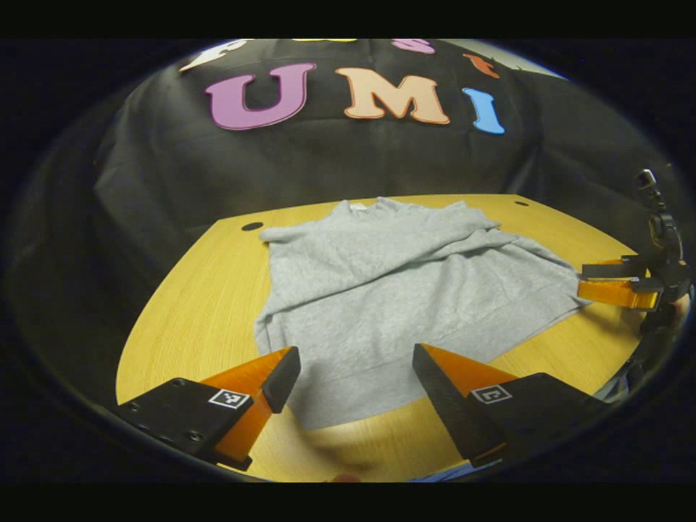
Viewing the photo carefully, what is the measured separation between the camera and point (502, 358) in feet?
0.545

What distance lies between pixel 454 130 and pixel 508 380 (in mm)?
821

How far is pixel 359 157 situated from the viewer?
0.678 meters

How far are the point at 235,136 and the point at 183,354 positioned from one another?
64.2cm

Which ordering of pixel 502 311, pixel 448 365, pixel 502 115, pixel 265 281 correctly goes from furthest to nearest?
1. pixel 502 115
2. pixel 265 281
3. pixel 502 311
4. pixel 448 365

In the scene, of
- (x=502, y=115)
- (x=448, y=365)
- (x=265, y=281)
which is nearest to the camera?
(x=448, y=365)

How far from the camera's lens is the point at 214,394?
67 mm

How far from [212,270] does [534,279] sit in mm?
536

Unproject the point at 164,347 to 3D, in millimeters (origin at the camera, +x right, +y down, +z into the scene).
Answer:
(-226, 118, 198)

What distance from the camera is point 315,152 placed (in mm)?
634

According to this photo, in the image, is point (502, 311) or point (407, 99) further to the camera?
point (407, 99)

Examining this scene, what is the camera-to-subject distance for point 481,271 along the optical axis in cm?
29.6

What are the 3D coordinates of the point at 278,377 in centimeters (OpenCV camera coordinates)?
(-3.7, 6.9, 10.3)

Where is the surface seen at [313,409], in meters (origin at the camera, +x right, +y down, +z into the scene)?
(-0.028, 0.132, 0.146)

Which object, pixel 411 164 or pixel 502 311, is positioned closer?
pixel 502 311

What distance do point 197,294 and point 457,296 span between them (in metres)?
0.366

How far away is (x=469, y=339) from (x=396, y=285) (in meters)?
0.121

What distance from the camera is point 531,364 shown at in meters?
0.150

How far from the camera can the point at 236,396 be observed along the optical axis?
0.231 feet

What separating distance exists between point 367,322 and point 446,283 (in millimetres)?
119

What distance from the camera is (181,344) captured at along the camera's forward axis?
0.208 m

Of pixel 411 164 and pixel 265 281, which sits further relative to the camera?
pixel 411 164

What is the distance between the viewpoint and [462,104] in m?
0.541
